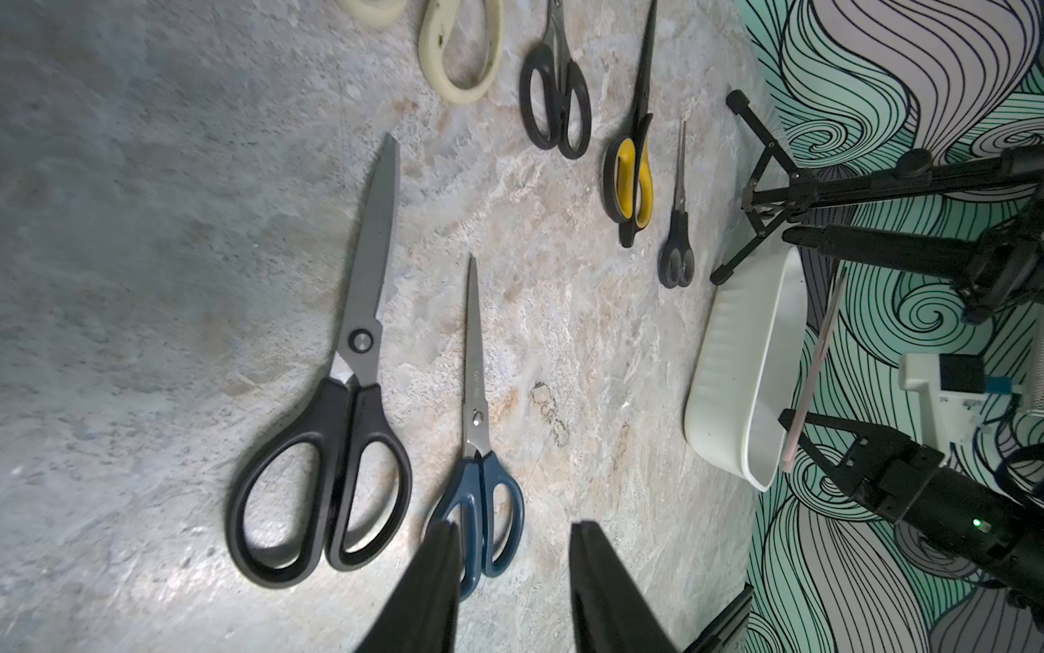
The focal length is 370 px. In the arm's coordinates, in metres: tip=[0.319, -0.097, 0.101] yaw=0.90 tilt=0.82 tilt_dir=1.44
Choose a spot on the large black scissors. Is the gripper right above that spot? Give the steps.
Large black scissors: at (342, 423)
Spot straight below the gripper: (381, 445)
Gap right in the picture: about -0.015 m
Gap up in the picture: about 0.012 m
Picture right, in the arm's axes = (cos(yaw), sin(yaw)) = (cos(0.90), sin(0.90)) = (0.622, 0.783)
Picture up, in the arm's axes = (-sin(yaw), cos(yaw)) = (-0.783, 0.622)
Move = gap right * picture right + gap up * picture up = -0.015 * (0.622, 0.783) + 0.012 * (-0.783, 0.622) = (-0.019, -0.004) m
Goal = tip + move = (0.319, -0.097) + (-0.019, -0.004) = (0.300, -0.101) m
Distance to move = sqrt((-0.019)^2 + (-0.004)^2) = 0.019 m
Lined up (within 0.02 m)? 0.019 < 0.02, so yes
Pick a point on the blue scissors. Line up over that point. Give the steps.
Blue scissors: at (480, 472)
Spot straight below the gripper: (381, 445)
Gap right in the picture: about 0.057 m
Gap up in the picture: about -0.030 m
Picture right, in the arm's axes = (cos(yaw), sin(yaw)) = (cos(0.90), sin(0.90)) = (0.622, 0.783)
Picture up, in the arm's axes = (-sin(yaw), cos(yaw)) = (-0.783, 0.622)
Move = gap right * picture right + gap up * picture up = 0.057 * (0.622, 0.783) + (-0.030) * (-0.783, 0.622) = (0.059, 0.026) m
Goal = tip + move = (0.319, -0.097) + (0.059, 0.026) = (0.378, -0.071) m
Distance to move = sqrt(0.059^2 + 0.026^2) = 0.064 m
Lined up before moving (within 0.02 m)? 0.064 >= 0.02, so no
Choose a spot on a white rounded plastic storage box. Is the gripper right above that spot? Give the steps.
White rounded plastic storage box: at (745, 377)
Spot straight below the gripper: (381, 445)
Gap right in the picture: about 0.350 m
Gap up in the picture: about -0.015 m (as if seen from straight overhead; perspective puts the point's pixel above the landing spot)
Picture right, in the arm's axes = (cos(yaw), sin(yaw)) = (cos(0.90), sin(0.90)) = (0.622, 0.783)
Picture up, in the arm's axes = (-sin(yaw), cos(yaw)) = (-0.783, 0.622)
Move = gap right * picture right + gap up * picture up = 0.350 * (0.622, 0.783) + (-0.015) * (-0.783, 0.622) = (0.229, 0.265) m
Goal = tip + move = (0.319, -0.097) + (0.229, 0.265) = (0.548, 0.168) m
Distance to move = sqrt(0.229^2 + 0.265^2) = 0.350 m
Lined up (within 0.02 m)? 0.350 >= 0.02, so no
